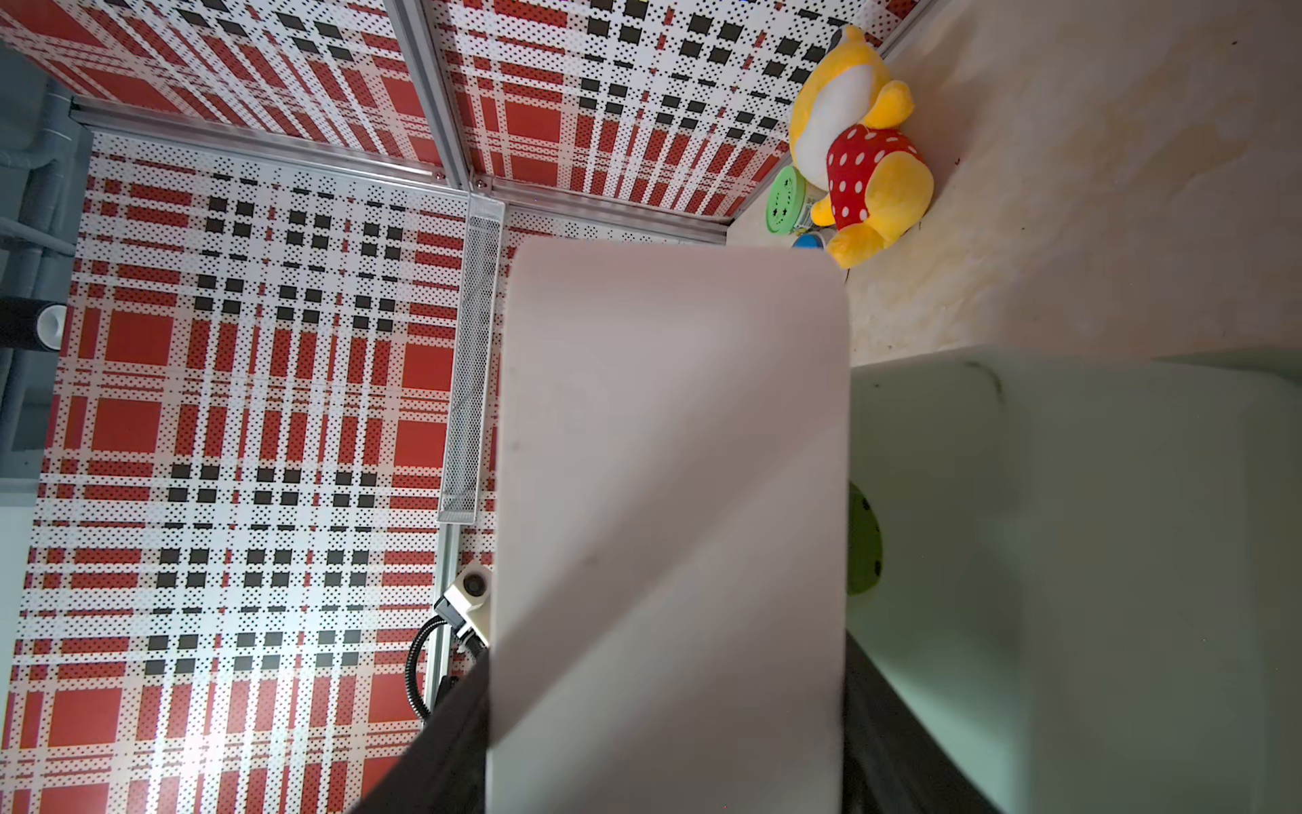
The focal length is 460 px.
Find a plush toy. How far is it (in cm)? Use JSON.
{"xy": [852, 154], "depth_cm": 37.1}
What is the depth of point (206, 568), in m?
0.652
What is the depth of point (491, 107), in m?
0.591
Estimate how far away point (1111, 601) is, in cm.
9.4
